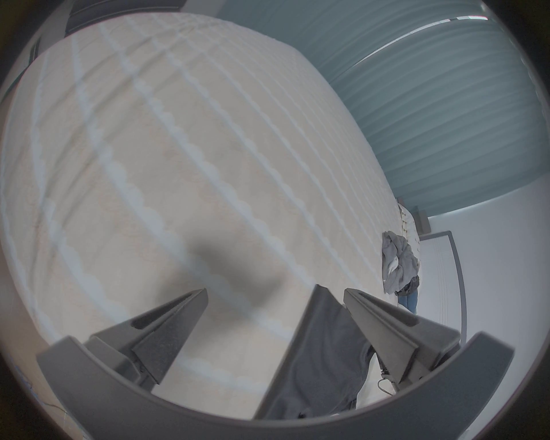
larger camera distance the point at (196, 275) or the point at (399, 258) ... point at (399, 258)
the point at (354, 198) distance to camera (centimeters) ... 37.5
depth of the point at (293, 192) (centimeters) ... 22.3
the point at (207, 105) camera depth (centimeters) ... 16.1
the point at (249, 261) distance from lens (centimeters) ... 15.5
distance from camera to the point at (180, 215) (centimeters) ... 12.3
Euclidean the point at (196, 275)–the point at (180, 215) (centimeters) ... 5.6
